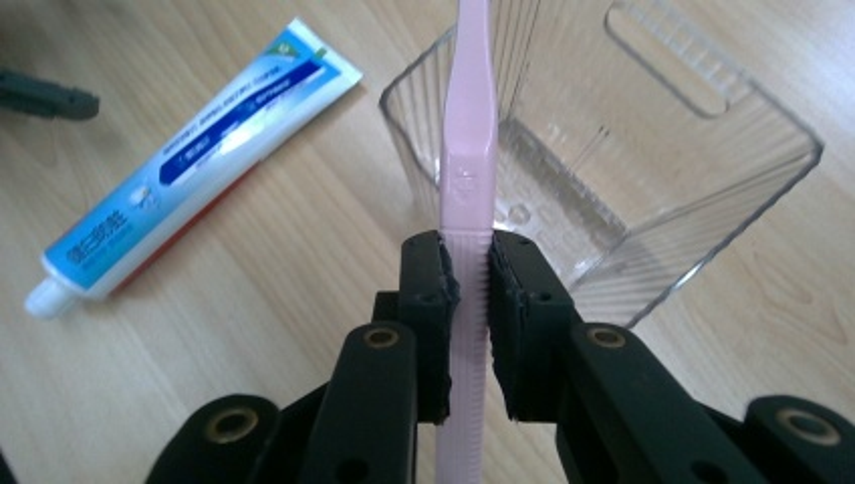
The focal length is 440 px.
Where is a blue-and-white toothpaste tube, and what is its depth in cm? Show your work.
Position in the image: (297, 75)
Endpoints: (40, 315), (327, 49)
Apparent span = sqrt((327 - 40)^2 + (315 - 49)^2) = 391 px
Physical span ≈ 20.9 cm
Depth = focal length * physical span / apparent span = 440 * 20.9 / 391 = 23.5 cm
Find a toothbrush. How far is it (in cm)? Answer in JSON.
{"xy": [466, 164], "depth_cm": 8.6}
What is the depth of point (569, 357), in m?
0.07
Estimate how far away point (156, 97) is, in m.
0.27
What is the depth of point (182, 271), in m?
0.25
